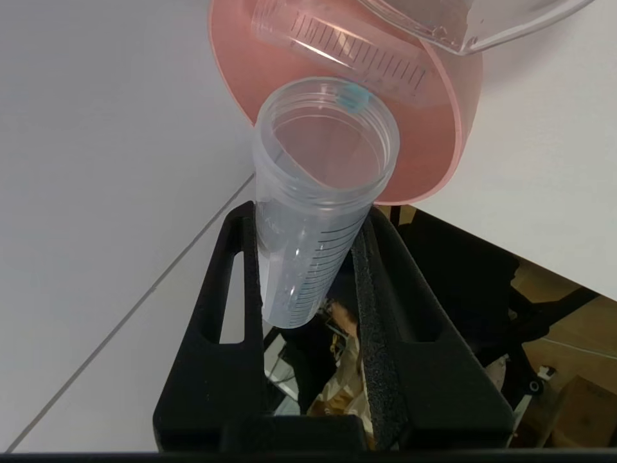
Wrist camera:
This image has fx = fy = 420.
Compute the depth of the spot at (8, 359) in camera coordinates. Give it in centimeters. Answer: 28.9
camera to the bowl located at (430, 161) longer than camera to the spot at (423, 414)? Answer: Yep
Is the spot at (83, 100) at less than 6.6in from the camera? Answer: Nope
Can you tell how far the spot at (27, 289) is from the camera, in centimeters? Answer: 27.6
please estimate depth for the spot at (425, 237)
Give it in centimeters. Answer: 89.8
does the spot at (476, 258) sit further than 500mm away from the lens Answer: Yep
